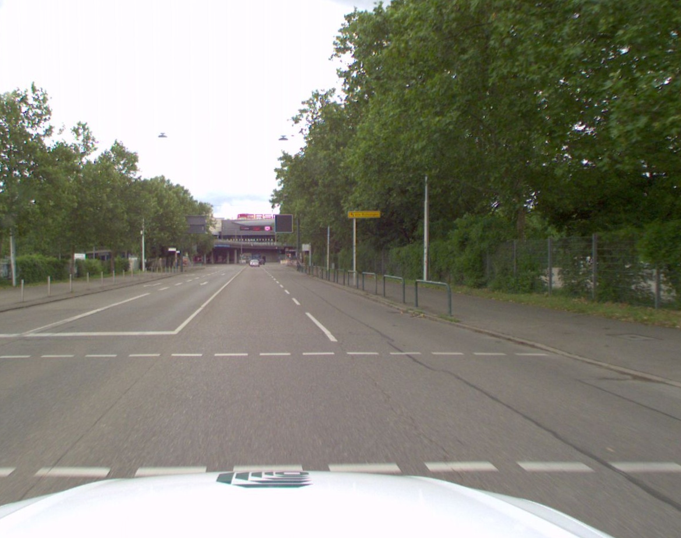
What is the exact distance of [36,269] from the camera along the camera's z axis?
3228cm

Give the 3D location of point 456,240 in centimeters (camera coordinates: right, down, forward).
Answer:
(504, -131, 2711)

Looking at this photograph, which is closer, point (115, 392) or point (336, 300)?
point (115, 392)

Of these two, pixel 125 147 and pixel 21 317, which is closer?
pixel 21 317

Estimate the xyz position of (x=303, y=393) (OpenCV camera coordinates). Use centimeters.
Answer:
(-47, 140, 649)

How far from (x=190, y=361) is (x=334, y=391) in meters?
2.84

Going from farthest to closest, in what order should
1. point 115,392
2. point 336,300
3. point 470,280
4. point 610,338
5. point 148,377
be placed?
point 470,280, point 336,300, point 610,338, point 148,377, point 115,392

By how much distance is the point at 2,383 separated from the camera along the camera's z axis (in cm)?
656

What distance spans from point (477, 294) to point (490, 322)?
30.4ft

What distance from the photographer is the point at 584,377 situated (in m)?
8.02

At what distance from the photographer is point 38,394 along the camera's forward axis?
6101mm

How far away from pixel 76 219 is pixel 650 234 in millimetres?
33455

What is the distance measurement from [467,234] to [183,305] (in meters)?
14.3

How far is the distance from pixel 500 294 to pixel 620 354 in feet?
39.3

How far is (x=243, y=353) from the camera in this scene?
30.1ft

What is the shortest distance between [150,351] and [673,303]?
12.7m

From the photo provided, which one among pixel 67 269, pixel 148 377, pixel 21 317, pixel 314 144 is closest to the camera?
pixel 148 377

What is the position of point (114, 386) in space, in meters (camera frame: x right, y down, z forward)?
(-2.77, 1.41, 6.54)

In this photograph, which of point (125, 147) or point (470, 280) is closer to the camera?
point (470, 280)

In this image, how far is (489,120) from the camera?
1554 cm

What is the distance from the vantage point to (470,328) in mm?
13195

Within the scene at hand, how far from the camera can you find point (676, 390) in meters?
7.49

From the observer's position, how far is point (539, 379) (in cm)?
762
